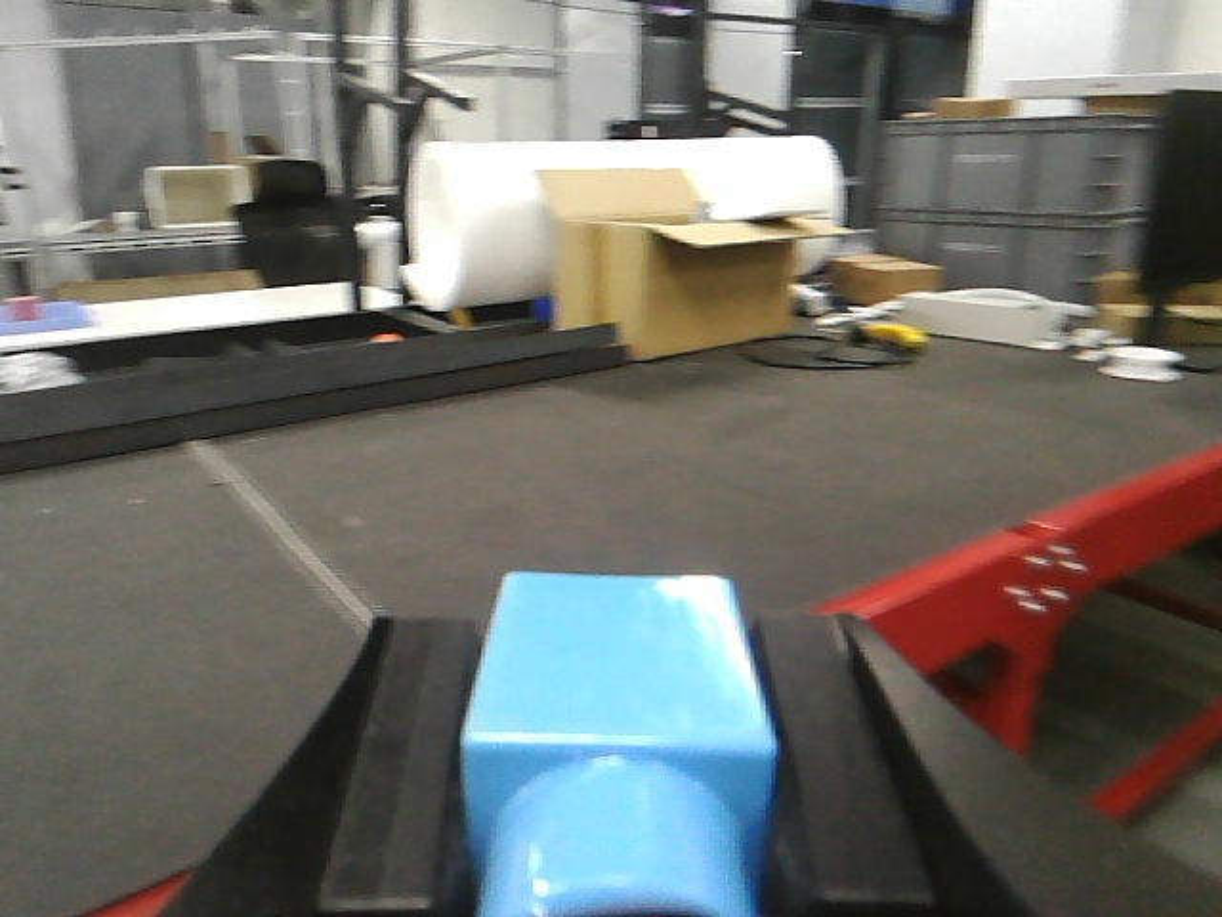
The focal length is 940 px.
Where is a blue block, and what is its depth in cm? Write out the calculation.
Pixel: (621, 726)
Edge pixels: (461, 745), (778, 745)
Apparent size = 778 − 461 = 317 px
Physical size ≈ 3.3 cm
Depth = focal length × physical size / apparent size = 940 × 3.3 / 317 = 9.8 cm
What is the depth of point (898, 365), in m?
2.018
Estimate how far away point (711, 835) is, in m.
0.083
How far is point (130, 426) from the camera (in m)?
1.522
